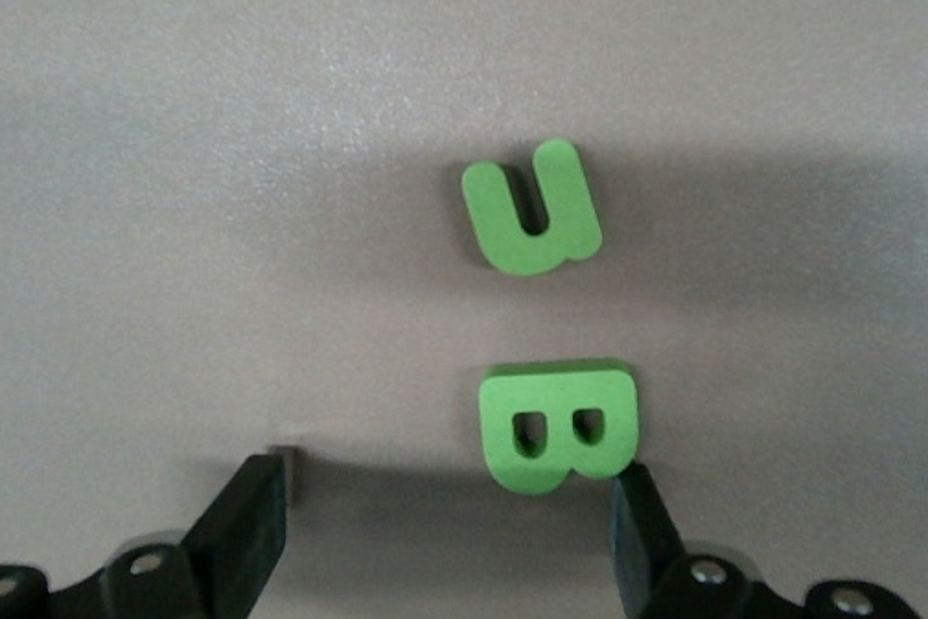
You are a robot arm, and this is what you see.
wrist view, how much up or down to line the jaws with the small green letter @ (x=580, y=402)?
31 mm up
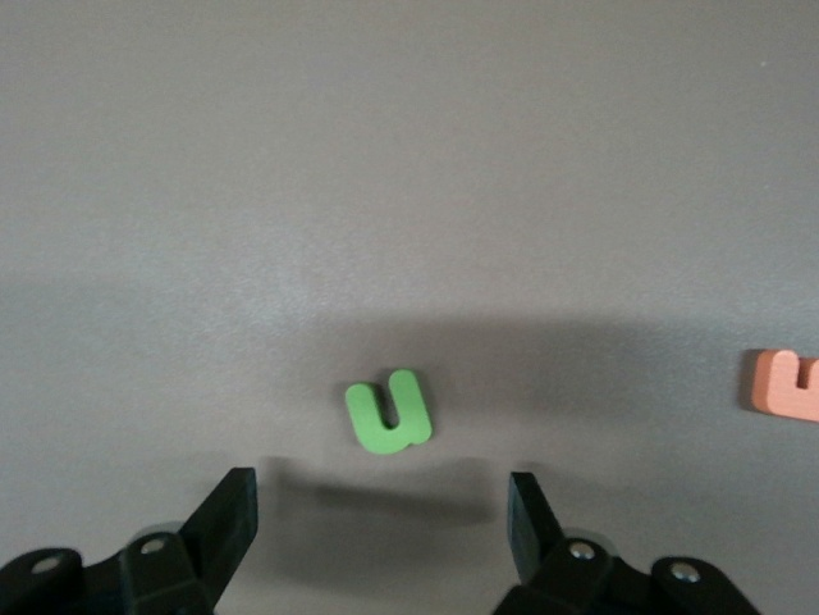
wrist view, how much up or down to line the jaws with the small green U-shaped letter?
23 mm up
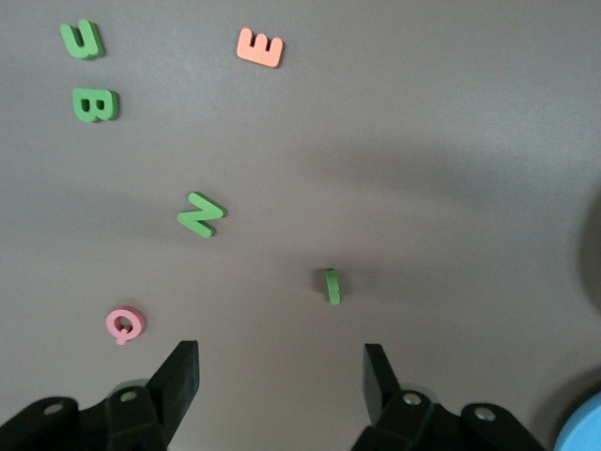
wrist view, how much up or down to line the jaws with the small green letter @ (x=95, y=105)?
148 mm up
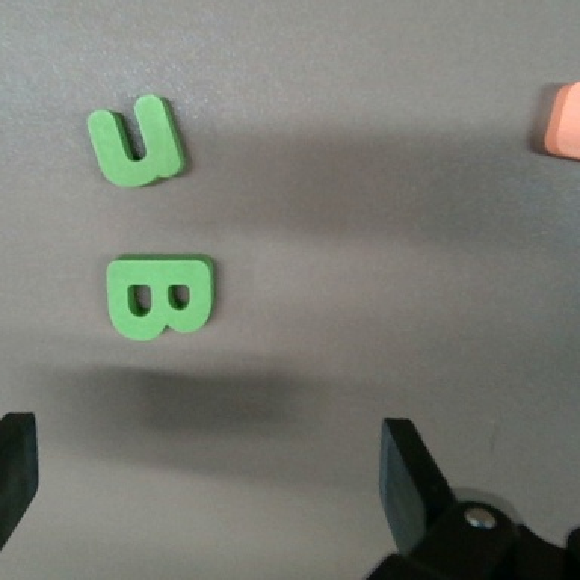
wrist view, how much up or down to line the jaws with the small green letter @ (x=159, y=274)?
46 mm up
